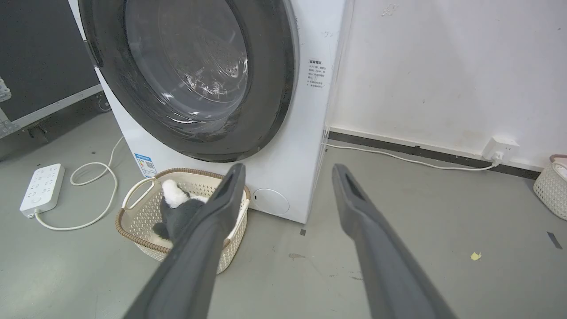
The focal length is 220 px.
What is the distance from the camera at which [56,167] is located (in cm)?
83.2

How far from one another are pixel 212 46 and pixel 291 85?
0.717 feet

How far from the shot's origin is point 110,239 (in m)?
0.63

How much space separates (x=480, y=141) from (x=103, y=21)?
50.25 inches

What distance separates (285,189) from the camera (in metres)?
0.58

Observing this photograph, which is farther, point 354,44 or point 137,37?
point 354,44

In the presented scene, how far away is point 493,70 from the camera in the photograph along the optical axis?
0.71 meters

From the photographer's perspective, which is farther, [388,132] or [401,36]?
[388,132]

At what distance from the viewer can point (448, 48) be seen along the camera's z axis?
72.0 cm

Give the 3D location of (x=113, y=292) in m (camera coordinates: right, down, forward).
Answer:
(-0.415, 0.333, 0.515)

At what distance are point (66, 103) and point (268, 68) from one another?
1.22 m

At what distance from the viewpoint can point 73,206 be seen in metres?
0.71

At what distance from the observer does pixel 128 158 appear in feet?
3.02

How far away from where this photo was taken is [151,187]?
609 mm

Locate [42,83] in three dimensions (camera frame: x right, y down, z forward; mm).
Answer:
(-1062, -326, 911)

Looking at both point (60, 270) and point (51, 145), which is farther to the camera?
point (51, 145)

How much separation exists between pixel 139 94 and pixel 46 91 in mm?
842
